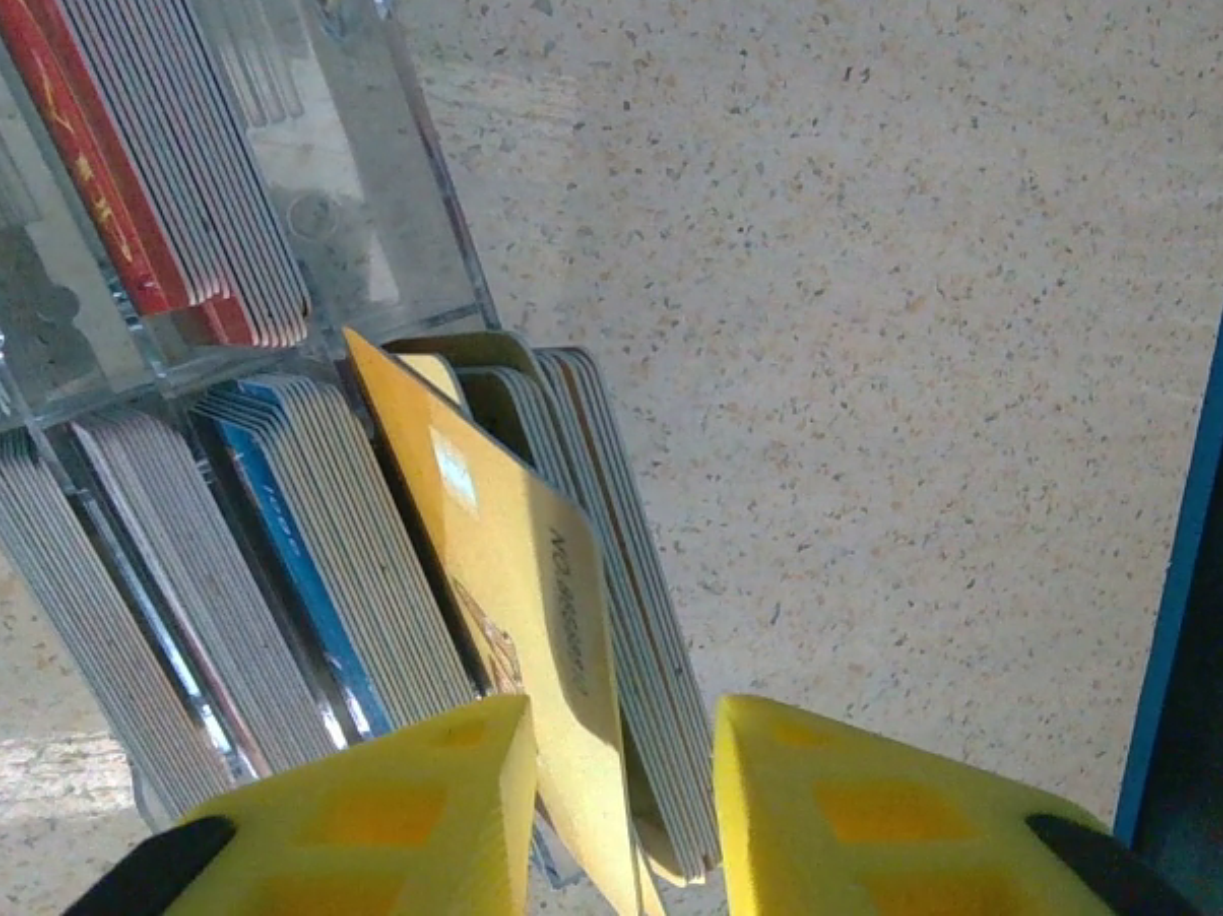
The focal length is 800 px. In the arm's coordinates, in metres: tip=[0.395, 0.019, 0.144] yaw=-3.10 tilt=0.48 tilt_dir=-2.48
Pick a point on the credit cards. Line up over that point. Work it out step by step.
Credit cards: pixel (285, 531)
Going straight down, the gripper lands at: (428, 483)
Gap right in the image ≈ -0.035 m
Gap up in the image ≈ 0.016 m (measured parallel to the ground, though from here the point appears below the landing spot)
Image right, in the arm's axes = (cos(yaw), sin(yaw)) = (cos(-3.10), sin(-3.10)) = (-0.999, -0.042)
Image up, in the arm's axes = (-sin(yaw), cos(yaw)) = (0.042, -0.999)
Move = gap right × image right + gap up × image up = -0.035 × (-0.999, -0.042) + 0.016 × (0.042, -0.999) = (0.036, -0.015) m
Target = tip + move = (0.395, 0.019) + (0.036, -0.015) = (0.431, 0.004) m
Distance to move = √(0.036² + (-0.015)²) = 0.039 m
Lined up before the move (within 0.02 m)? 0.039 ≥ 0.02, so no
